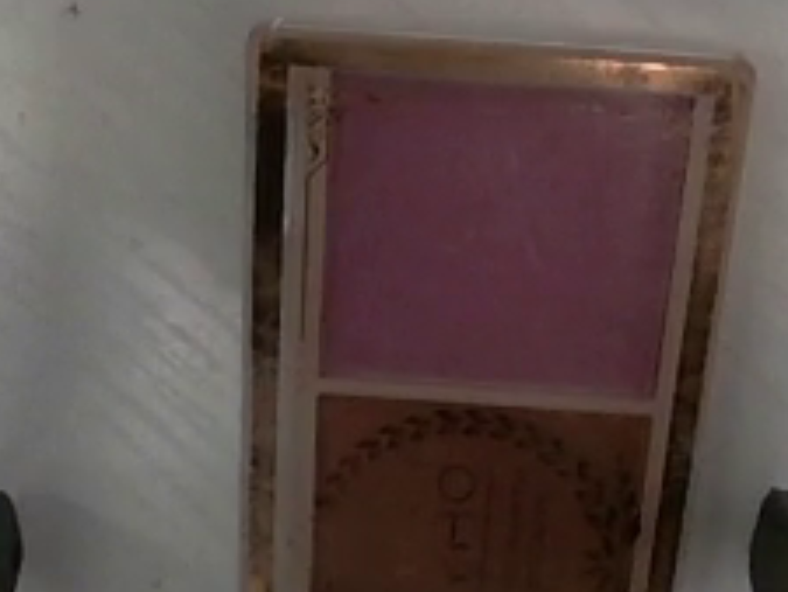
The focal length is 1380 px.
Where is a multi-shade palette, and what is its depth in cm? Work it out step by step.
Pixel: (488, 225)
Edges: (251, 478), (685, 508)
Size in pixels = √((685 − 251)² + (508 − 478)²) = 435 px
Physical size ≈ 4.6 cm
Distance = focal length × physical size / size in pixels = 1380 × 4.6 / 435 = 14.6 cm
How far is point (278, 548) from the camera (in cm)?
14.9
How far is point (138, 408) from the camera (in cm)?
14.7
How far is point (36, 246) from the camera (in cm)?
14.0
